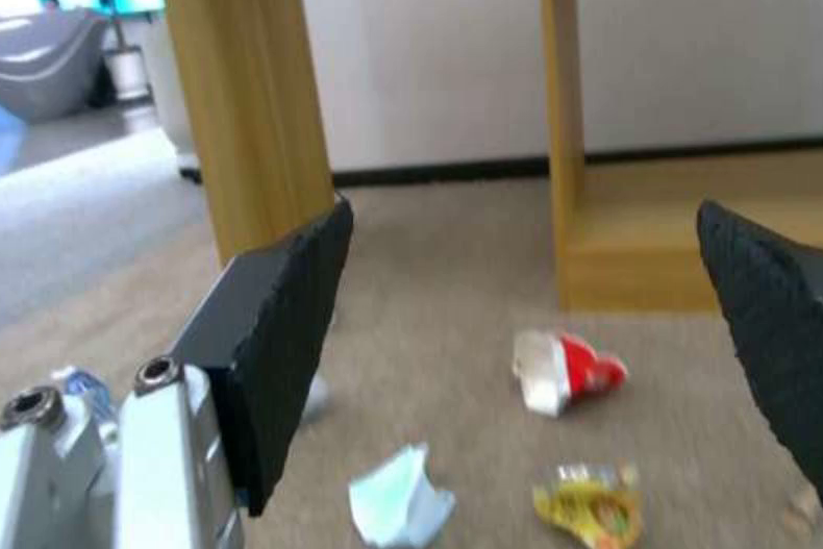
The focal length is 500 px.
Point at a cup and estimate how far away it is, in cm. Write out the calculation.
Location: (566, 371)
Opposite edges: (513, 368), (621, 383)
Size in pixels = sqrt((621 - 513)^2 + (383 - 368)^2) = 109 px
Real size ≈ 14.1 cm
Depth = focal length * real size / size in pixels = 500 * 14.1 / 109 = 64.7 cm
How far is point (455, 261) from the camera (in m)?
1.05
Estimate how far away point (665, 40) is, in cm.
126.3
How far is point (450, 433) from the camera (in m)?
0.63
